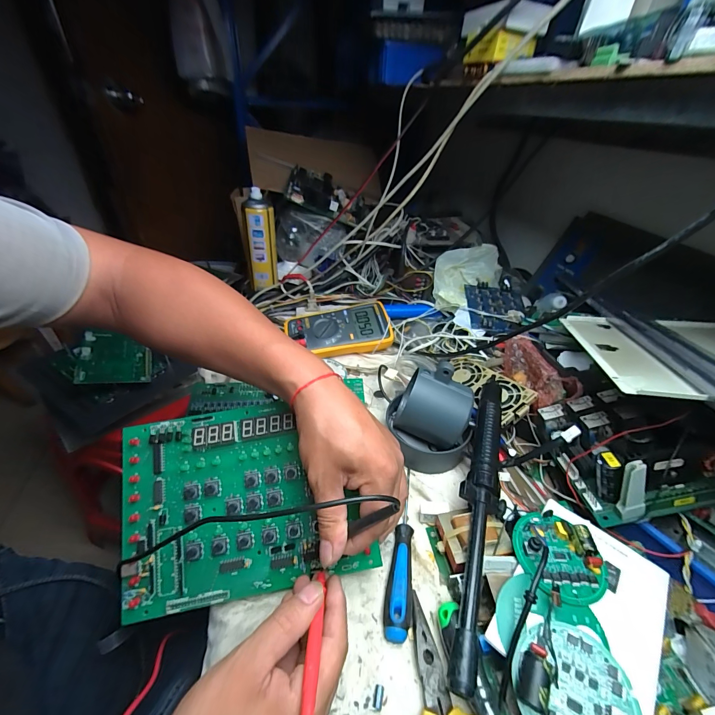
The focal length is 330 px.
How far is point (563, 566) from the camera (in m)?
0.265
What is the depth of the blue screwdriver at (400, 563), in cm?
32.9
